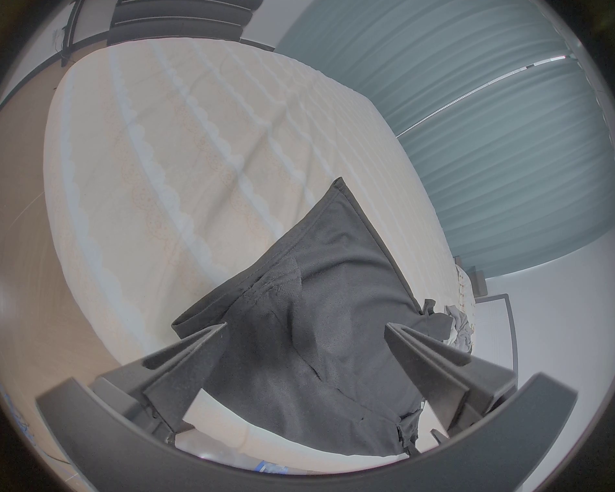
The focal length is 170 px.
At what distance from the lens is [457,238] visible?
1305 millimetres

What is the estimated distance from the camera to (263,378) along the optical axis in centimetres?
12.0

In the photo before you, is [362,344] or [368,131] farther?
[368,131]

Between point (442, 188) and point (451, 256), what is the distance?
590 millimetres

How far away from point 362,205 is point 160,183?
0.303 metres

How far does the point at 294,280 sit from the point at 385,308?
0.192 meters

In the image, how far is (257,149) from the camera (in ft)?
0.607

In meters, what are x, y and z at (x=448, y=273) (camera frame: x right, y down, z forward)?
(0.828, 0.163, 0.808)

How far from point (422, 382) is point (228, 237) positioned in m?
0.166

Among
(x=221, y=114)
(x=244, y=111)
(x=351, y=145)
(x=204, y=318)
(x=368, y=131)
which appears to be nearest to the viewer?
(x=204, y=318)

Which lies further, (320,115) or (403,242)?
(403,242)

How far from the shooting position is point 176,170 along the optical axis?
122 millimetres

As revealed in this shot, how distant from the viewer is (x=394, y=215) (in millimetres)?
408

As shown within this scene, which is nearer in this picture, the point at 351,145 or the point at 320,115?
the point at 320,115

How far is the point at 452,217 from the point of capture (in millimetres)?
1247

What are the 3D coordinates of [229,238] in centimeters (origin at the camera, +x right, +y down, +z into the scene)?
(-7.0, -0.7, 14.3)

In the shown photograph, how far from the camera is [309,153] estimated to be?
0.813 feet

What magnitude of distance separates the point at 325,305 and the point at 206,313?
12.2 cm

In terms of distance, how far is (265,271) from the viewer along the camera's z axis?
155mm

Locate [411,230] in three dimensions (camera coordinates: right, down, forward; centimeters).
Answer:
(32.3, -4.7, 47.5)

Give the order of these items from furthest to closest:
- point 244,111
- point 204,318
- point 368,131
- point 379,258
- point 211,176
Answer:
point 368,131 → point 379,258 → point 244,111 → point 211,176 → point 204,318

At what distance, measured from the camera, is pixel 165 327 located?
93mm

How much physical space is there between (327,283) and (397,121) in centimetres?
158.3
